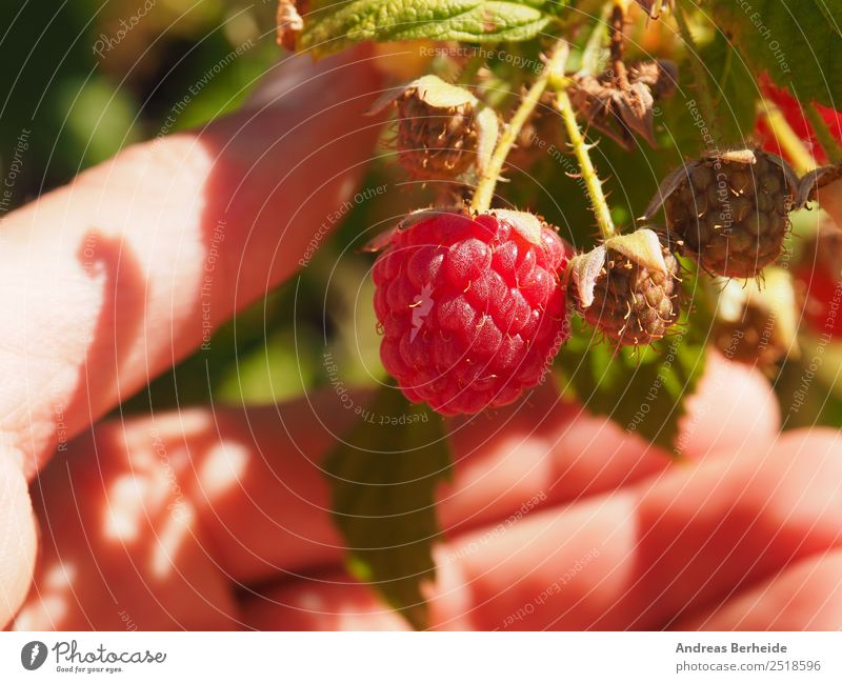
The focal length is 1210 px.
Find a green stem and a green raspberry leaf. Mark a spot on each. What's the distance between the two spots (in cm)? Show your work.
Green stem: at (515, 128), depth ≈ 11.0 cm
Green raspberry leaf: at (392, 498), depth ≈ 15.2 cm
Gap across the image ≈ 4.1 cm
Depth gap = 15.2 − 11.0 = 4.2 cm
Straight-line distance = √(gap across the image² + depth gap²) = √(4.1² + 4.2²) = 5.9 cm
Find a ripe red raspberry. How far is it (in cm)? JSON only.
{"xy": [470, 306], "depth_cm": 10.7}
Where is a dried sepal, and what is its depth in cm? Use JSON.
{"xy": [624, 100], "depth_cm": 11.3}
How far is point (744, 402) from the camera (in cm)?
18.7
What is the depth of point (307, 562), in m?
0.181
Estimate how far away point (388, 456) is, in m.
0.152
